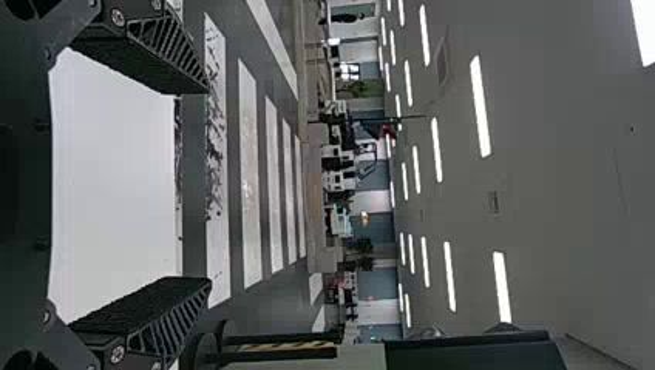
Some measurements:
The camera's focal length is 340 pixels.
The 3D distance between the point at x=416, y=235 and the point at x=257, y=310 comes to 680 cm.
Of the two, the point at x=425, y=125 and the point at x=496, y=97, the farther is the point at x=425, y=125.
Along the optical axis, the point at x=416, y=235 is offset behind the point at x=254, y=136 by 572 cm.
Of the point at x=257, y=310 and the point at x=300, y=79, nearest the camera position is the point at x=257, y=310.
